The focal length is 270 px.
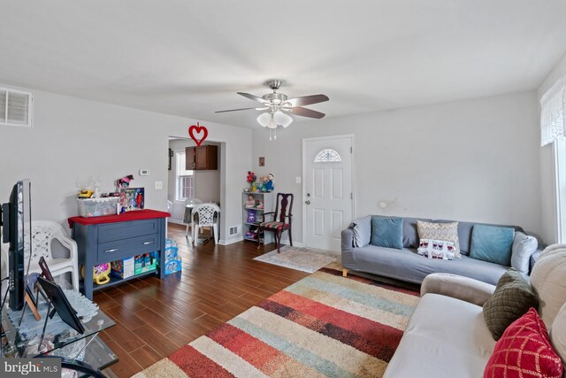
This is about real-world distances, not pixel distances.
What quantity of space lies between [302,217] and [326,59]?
3.17 meters

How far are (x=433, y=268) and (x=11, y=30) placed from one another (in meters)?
4.22

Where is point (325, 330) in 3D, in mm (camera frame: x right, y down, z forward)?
(371, 1250, 2354)

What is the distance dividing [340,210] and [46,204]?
13.3ft

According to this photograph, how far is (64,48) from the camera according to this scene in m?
2.06

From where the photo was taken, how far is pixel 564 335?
3.38 feet

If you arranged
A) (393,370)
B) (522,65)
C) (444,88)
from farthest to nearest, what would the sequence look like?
(444,88) → (522,65) → (393,370)

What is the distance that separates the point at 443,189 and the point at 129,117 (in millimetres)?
4543

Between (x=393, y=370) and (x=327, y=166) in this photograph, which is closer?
(x=393, y=370)

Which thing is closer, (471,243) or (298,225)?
(471,243)

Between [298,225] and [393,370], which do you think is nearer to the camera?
[393,370]

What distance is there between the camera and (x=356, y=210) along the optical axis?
4.41 meters

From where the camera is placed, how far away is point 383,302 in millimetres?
2867

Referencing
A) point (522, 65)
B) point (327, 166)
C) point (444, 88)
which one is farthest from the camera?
point (327, 166)

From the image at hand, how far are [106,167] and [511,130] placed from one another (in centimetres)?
522

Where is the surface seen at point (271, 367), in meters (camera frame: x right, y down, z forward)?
(-0.09, 1.28, 1.90)

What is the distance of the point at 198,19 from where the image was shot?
1714mm

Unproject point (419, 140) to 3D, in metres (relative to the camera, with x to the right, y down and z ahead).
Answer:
(1.98, -0.70, 3.85)

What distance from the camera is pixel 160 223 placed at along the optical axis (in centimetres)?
356

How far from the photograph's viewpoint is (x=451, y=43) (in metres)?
2.02

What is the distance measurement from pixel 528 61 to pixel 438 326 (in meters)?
2.39

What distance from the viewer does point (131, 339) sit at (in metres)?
2.24

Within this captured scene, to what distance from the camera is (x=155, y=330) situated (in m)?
2.38
